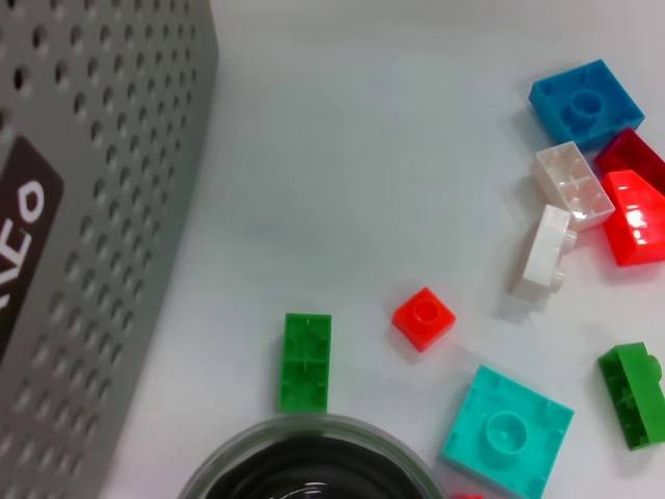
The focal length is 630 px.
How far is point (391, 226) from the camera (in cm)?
23.7
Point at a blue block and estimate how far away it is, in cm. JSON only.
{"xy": [509, 430], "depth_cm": 19.8}
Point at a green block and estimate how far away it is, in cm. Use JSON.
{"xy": [631, 371], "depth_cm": 19.9}
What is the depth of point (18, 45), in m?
0.117
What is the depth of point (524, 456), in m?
0.194
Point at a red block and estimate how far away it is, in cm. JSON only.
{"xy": [423, 317], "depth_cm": 21.5}
